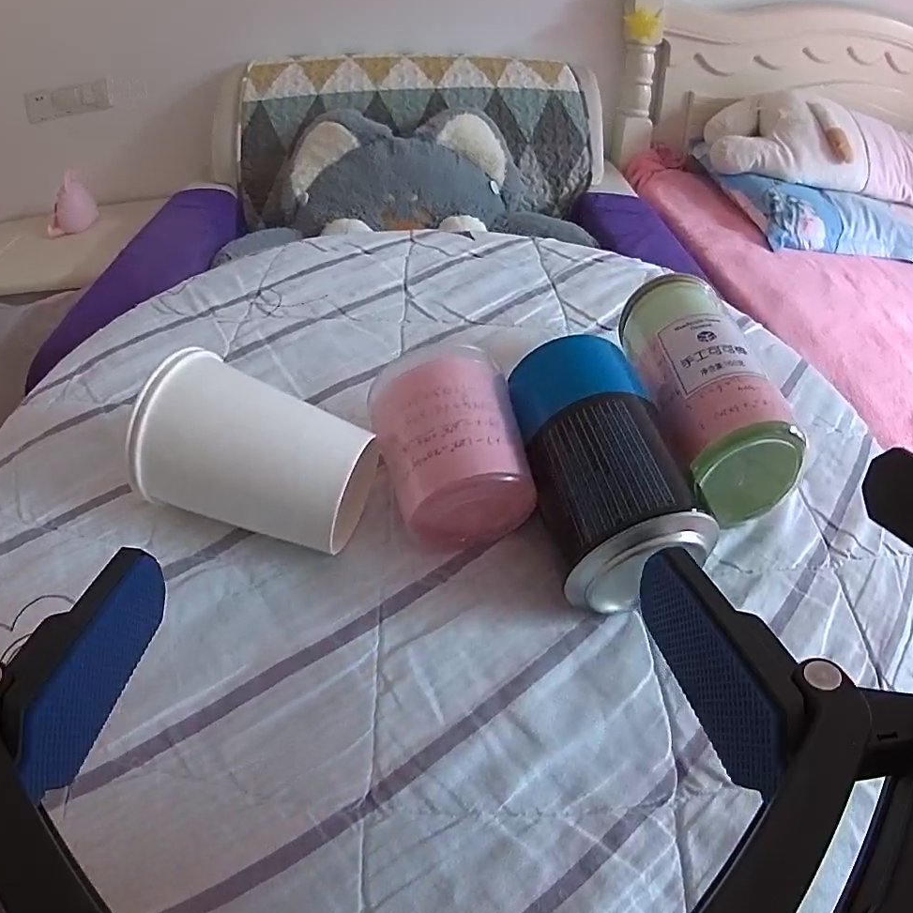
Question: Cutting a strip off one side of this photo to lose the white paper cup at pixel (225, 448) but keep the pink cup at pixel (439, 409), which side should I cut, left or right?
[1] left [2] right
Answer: 1

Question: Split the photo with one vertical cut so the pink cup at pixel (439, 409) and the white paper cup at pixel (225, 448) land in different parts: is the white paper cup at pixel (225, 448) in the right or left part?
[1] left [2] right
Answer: 1

